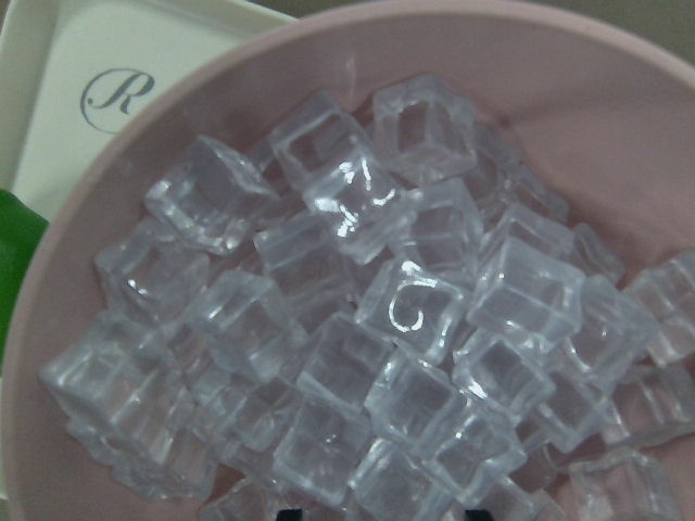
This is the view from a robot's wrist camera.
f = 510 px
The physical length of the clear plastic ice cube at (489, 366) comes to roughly 1.1 inches.
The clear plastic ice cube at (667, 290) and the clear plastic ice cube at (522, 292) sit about 1.7 inches from each other.
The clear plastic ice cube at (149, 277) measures 1.0 inches across.
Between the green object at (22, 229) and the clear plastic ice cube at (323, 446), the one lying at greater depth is the green object.
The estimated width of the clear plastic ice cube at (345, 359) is 0.8 inches.
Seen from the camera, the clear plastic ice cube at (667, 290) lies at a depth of 5.6 inches.
